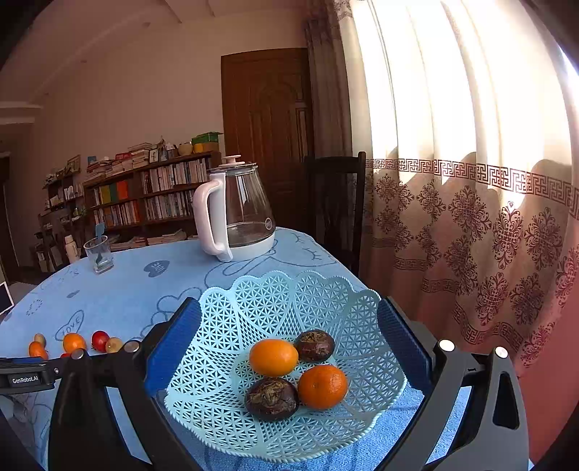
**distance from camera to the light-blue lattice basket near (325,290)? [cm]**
About 25 centimeters.

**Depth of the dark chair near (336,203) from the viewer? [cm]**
About 128 centimeters.

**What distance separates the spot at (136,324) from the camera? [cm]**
About 25 centimeters.

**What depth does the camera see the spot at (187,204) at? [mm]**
It's roughly 1845 millimeters from the lens.

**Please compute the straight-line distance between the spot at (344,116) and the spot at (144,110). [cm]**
roughly 189 centimeters

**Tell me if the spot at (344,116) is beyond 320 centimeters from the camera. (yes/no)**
No

